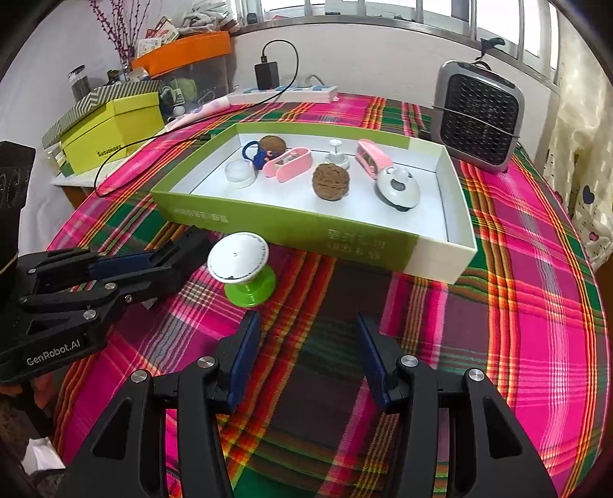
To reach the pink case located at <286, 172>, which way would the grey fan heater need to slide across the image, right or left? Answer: left
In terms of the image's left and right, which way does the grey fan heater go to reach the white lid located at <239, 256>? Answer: left
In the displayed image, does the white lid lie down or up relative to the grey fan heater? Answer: down
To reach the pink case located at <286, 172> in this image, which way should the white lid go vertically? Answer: up
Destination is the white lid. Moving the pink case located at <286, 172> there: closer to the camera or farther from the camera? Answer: closer
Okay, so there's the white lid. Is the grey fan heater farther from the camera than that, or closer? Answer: farther
